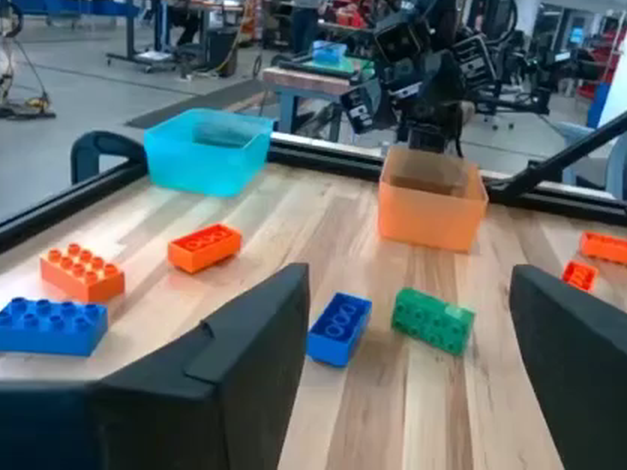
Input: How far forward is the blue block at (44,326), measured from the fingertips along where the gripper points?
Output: 17.6 cm.
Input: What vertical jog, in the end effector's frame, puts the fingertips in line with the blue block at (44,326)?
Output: Shift 13.1 cm down.
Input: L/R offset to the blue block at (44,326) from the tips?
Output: 23.1 cm left, roughly.
